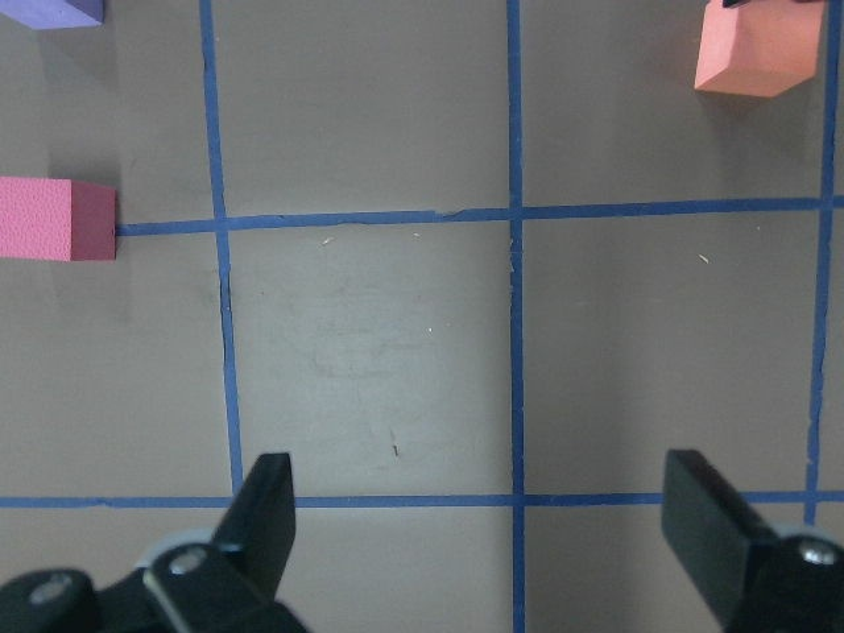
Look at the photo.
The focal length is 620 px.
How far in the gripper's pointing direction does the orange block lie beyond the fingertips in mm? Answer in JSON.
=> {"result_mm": 295}
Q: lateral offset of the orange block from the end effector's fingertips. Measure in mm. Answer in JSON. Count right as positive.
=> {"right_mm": 199}
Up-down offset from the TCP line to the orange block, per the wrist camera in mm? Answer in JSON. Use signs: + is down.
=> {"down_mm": -162}
